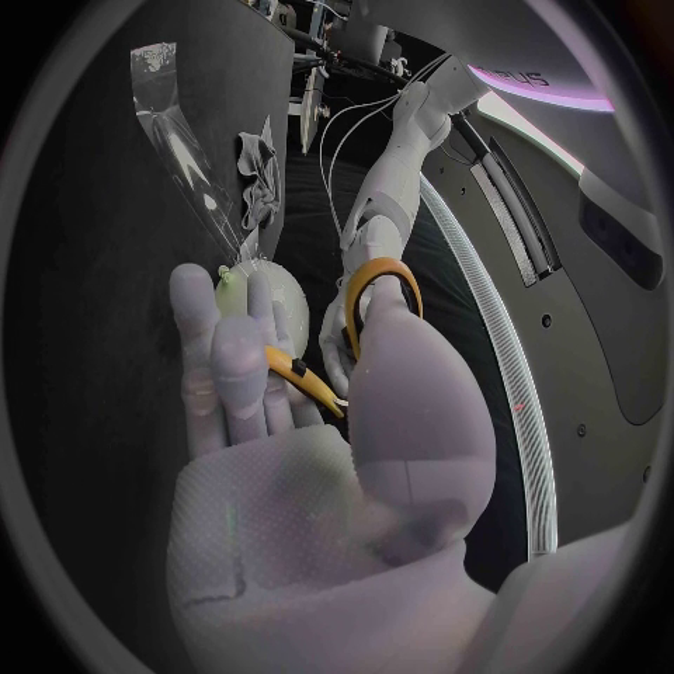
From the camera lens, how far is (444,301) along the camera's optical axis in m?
1.295

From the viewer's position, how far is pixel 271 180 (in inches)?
17.27

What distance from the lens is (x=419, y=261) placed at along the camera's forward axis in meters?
1.415

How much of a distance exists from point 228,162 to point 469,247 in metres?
1.981

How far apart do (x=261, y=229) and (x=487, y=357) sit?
1.615 meters

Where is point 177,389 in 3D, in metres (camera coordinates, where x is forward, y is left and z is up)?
(0.188, 0.192, -0.054)

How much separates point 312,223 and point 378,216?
3.807 ft

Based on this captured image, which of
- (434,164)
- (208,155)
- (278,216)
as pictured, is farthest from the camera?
(434,164)

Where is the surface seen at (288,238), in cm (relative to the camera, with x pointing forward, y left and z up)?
(117.3, 28.3, 52.0)

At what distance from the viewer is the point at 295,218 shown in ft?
4.226

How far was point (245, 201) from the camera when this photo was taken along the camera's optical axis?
0.330m

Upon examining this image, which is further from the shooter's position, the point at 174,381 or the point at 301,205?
the point at 301,205

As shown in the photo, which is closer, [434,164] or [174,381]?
[174,381]

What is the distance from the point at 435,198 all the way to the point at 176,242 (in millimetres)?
2575

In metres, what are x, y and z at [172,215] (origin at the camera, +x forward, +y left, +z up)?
(0.146, 0.173, 0.105)

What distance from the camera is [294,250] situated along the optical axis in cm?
112.8

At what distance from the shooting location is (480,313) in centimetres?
135.4

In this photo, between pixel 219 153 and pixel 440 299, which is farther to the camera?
pixel 440 299

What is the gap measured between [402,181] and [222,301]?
31.7cm

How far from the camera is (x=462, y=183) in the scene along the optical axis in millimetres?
1455

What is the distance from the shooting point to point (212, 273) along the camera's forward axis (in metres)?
0.256

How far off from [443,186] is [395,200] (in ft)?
7.500

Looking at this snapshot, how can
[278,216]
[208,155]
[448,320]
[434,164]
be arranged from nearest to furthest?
1. [208,155]
2. [278,216]
3. [448,320]
4. [434,164]
